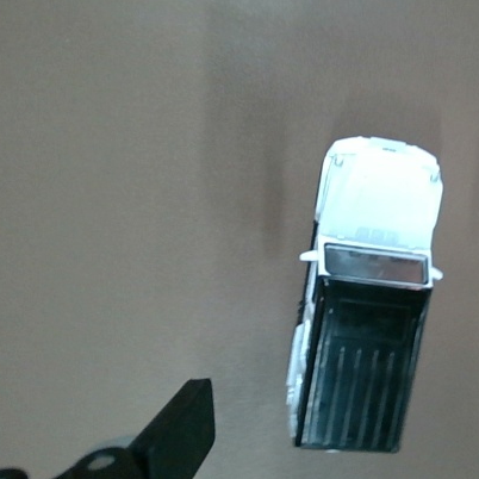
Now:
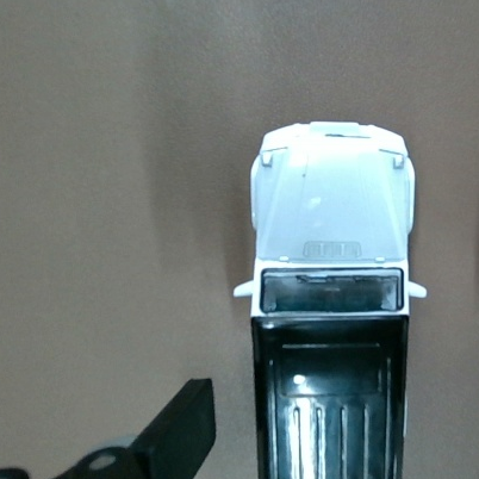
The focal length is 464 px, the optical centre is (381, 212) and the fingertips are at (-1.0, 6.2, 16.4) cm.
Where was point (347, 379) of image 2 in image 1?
[381, 331]
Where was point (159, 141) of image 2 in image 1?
[221, 133]
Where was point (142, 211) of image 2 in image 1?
[200, 189]
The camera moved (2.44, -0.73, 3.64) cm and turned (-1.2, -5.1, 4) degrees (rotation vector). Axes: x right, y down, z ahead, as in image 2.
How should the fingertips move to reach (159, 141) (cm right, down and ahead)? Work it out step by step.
Same point in image 1: (221, 133)
Lens distortion: small
Without the rotation = (221, 133) rotated by (1.2, 5.1, -4) degrees = (260, 135)
Disparity in x = 260 - 159 = 101 px
Pixels from centre = 260 - 381 = -121 px
Depth = (focal length · move right - pixels from centre · move ahead) / disparity = (464 · 2.44 - (-121) · 3.64) / 101 = (1132.16 - (-440.44)) / 101 = 1572.6 / 101 = 15.6 cm
Right of the camera = (x - centre x) · depth / focal length = (159 - 381) · 15.6 / 464 = -7.5 cm
Down from the camera = (y - centre y) · depth / focal length = (141 - 212) · 15.6 / 464 = -2.4 cm
Offset = (right, down, depth) - fingertips = (-7.5, -2.4, 15.6) - (-1.0, 6.2, 16.4) = (-6.5, -8.6, -0.8) cm
If I closed now, would that point be between the fingertips? no
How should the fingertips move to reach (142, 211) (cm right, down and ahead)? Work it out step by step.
Same point in image 1: (200, 189)
Lens distortion: small
Without the rotation = (200, 189) rotated by (1.2, 5.1, -4) degrees = (244, 191)
Disparity in x = 244 - 142 = 102 px
Pixels from centre = 244 - 381 = -137 px
Depth = (focal length · move right - pixels from centre · move ahead) / disparity = (464 · 2.44 - (-137) · 3.64) / 102 = (1132.16 - (-498.68)) / 102 = 1630.84 / 102 = 16.0 cm
Right of the camera = (x - centre x) · depth / focal length = (142 - 381) · 16.0 / 464 = -8.2 cm
Down from the camera = (y - centre y) · depth / focal length = (211 - 212) · 16.0 / 464 = 0.0 cm
Offset = (right, down, depth) - fingertips = (-8.2, 0.0, 16.0) - (-1.0, 6.2, 16.4) = (-7.2, -6.2, -0.4) cm
If I closed now, would that point be between the fingertips? no
